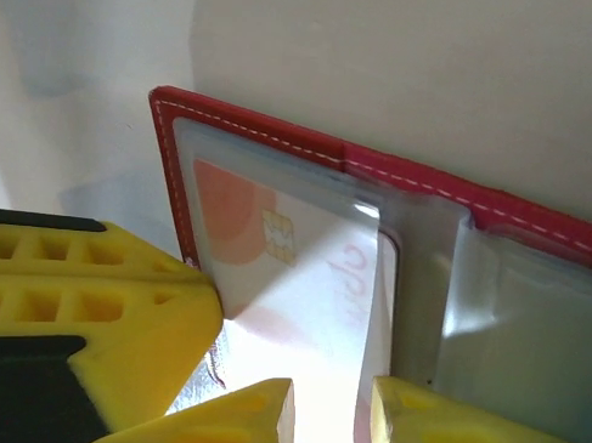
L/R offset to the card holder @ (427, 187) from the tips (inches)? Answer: right: 0.6 inches
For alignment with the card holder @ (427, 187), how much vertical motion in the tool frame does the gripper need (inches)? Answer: up: 1.7 inches
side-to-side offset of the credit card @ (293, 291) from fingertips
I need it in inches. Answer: left: 0.3 inches
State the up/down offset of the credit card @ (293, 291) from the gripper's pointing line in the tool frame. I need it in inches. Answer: up: 0.6 inches
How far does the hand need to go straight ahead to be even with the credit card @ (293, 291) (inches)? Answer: 0.7 inches
